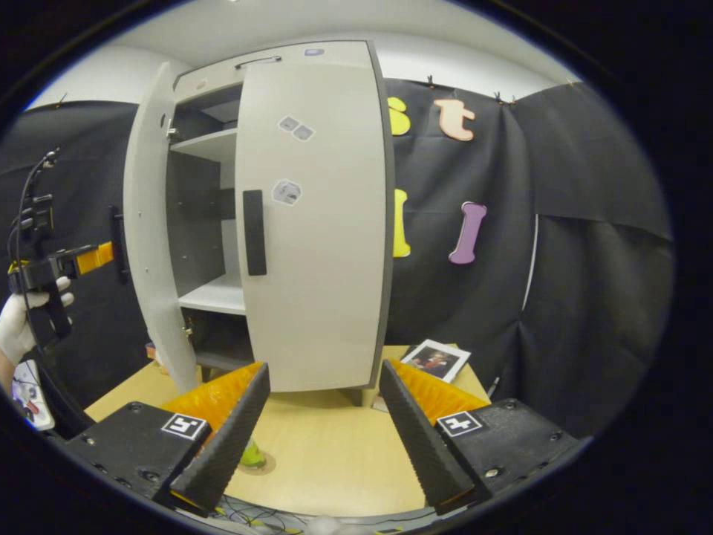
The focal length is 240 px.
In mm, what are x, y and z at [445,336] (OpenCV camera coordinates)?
(456, 377, 1081)

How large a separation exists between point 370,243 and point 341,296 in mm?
121

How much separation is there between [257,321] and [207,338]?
1.227ft

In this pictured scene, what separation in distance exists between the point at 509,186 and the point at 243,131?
1072 mm

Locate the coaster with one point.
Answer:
(259, 467)

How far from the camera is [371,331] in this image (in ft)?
1.54

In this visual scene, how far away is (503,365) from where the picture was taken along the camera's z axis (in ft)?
3.53

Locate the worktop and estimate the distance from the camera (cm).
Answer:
[324, 453], 38.7 cm

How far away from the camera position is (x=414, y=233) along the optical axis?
3.162 feet

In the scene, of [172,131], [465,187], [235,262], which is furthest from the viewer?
[465,187]

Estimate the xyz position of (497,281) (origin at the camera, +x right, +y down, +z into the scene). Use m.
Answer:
(0.677, 0.067, 0.984)

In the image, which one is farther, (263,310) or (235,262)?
(235,262)

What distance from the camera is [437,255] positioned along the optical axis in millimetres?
981

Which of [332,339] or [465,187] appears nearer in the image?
[332,339]

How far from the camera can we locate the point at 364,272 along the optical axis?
0.43m

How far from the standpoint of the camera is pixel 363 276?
43.4 cm

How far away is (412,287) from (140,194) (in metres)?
1.00

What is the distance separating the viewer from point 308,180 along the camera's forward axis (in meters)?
0.36

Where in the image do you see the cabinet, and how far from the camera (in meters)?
(227,223), 0.691 meters

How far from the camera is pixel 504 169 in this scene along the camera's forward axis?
852 millimetres
